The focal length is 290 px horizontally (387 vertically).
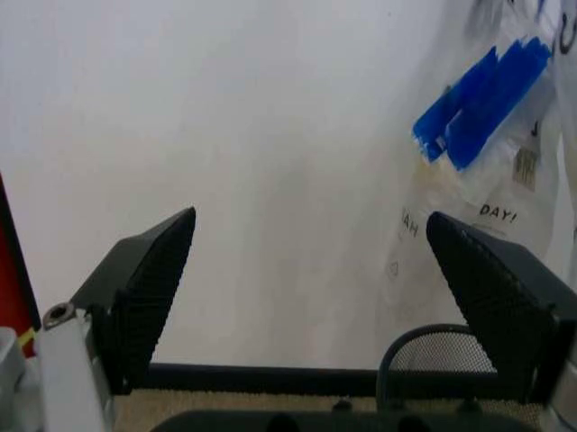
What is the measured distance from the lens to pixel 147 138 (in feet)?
1.619

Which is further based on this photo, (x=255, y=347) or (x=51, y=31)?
(x=255, y=347)

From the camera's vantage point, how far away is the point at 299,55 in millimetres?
453

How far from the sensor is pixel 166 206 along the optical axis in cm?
52.6

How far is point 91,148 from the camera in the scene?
0.500m

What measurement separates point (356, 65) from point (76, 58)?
0.443m

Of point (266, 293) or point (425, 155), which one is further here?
point (266, 293)

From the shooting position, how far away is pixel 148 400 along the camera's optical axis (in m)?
0.614

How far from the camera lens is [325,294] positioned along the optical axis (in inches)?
22.35

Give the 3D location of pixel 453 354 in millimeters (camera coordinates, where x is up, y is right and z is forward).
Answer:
(-207, 342, 601)

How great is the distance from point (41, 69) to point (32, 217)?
0.675 feet

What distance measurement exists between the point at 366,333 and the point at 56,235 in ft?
2.013

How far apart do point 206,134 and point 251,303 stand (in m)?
0.255

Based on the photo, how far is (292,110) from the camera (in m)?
0.476

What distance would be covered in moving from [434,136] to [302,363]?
0.409 meters

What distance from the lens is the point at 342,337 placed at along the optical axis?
594mm

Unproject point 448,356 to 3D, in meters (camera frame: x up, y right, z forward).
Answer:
(-0.212, 0.333, 0.603)

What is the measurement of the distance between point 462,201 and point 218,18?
1.403 ft

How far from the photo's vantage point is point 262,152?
1.628ft

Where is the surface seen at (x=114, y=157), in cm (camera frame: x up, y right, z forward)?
(8.0, -29.7, 50.4)

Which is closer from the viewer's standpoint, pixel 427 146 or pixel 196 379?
pixel 427 146
